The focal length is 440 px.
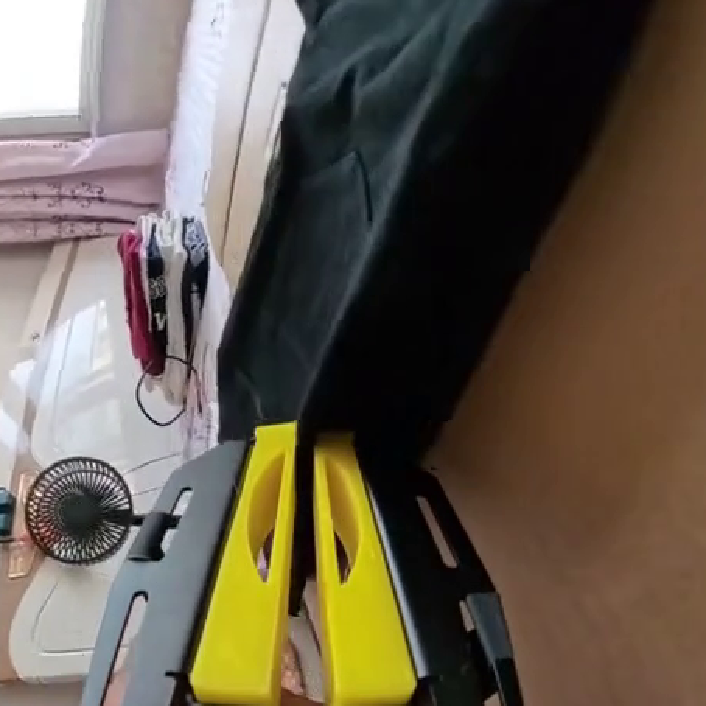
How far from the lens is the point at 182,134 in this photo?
1765 mm

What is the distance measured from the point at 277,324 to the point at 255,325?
41mm

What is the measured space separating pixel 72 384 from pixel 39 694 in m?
1.129

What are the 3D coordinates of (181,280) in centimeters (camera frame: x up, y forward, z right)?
(20.1, 109.4, -44.2)

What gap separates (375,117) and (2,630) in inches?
54.68

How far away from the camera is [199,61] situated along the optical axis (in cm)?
147.0

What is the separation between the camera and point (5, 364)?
157.9cm

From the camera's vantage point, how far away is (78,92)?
2.270m

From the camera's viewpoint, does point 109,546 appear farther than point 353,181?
Yes

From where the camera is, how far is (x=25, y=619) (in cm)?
80.7

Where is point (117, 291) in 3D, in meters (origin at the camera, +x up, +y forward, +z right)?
(0.350, 2.029, -1.175)

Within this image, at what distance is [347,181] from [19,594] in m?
1.332

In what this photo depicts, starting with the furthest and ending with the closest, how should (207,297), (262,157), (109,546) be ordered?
(207,297) > (109,546) > (262,157)

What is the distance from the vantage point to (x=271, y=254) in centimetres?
38.0

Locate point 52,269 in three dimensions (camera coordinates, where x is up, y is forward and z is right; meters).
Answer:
(0.544, 2.131, -1.680)

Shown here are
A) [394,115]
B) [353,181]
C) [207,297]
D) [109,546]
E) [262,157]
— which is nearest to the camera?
[394,115]

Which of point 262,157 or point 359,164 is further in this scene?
point 262,157

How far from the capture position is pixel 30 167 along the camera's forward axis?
205.5 centimetres

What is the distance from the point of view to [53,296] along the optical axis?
1.943 meters

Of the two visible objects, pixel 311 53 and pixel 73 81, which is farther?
pixel 73 81

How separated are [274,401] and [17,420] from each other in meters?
1.539

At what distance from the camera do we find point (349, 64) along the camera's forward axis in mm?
261

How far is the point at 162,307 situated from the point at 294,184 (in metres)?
0.905
